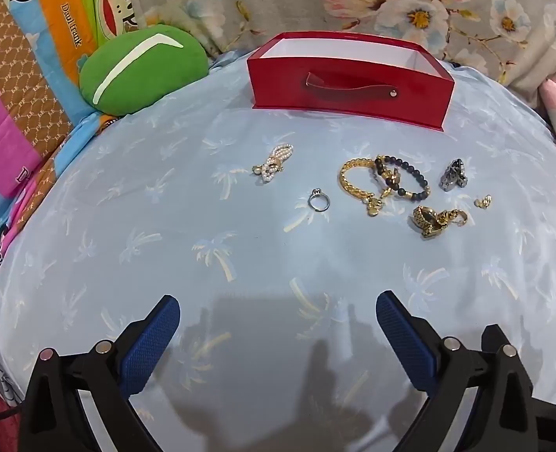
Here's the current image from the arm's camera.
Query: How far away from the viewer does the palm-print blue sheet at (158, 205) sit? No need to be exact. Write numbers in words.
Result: ten inches
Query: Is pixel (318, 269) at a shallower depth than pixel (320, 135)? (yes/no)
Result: yes
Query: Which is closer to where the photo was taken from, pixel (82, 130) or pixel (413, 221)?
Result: pixel (413, 221)
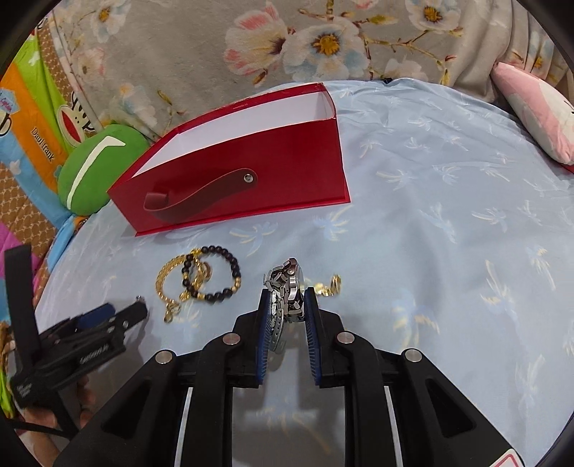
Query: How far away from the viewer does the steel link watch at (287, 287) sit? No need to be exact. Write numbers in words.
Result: five inches
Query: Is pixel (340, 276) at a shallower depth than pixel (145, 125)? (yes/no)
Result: yes
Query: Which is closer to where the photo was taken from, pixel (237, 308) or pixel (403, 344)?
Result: pixel (403, 344)
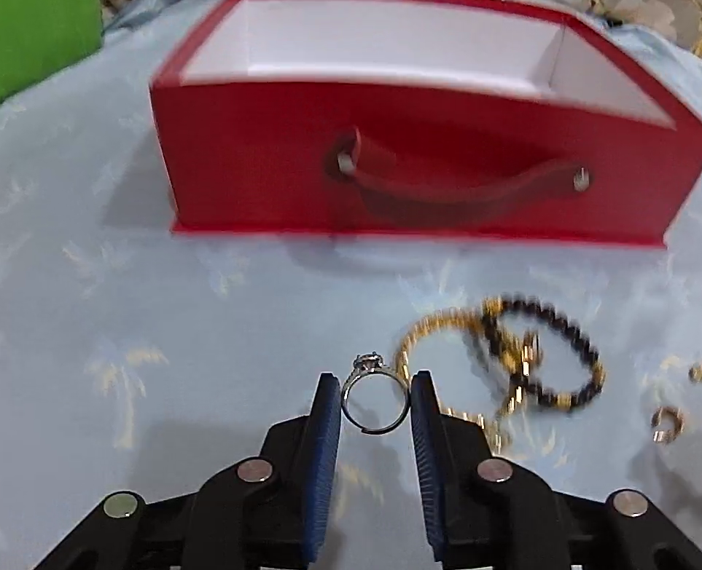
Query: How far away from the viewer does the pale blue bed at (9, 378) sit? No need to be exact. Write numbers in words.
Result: seven inches
